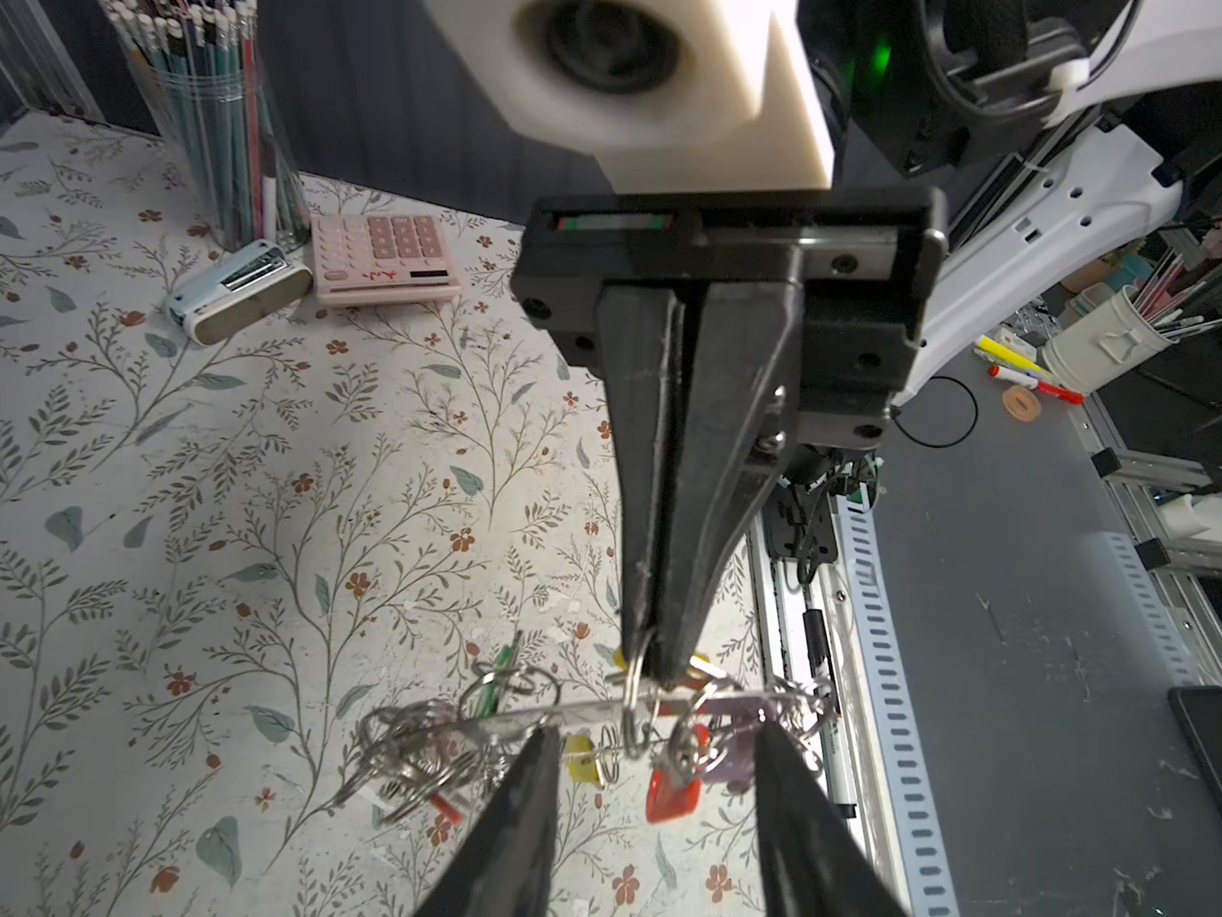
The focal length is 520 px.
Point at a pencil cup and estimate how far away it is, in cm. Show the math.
Pixel: (1109, 341)
Opposite edges: (1083, 317), (1121, 374)
Size in the image = √((1121 - 1083)² + (374 - 317)²) = 69 px
Real size ≈ 8.8 cm
Distance from the camera = focal length × real size / size in the image = 520 × 8.8 / 69 = 66.3 cm
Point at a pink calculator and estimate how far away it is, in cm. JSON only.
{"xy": [381, 259], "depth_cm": 49.2}
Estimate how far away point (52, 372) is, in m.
0.387
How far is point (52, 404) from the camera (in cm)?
37.6
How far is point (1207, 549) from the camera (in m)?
0.641
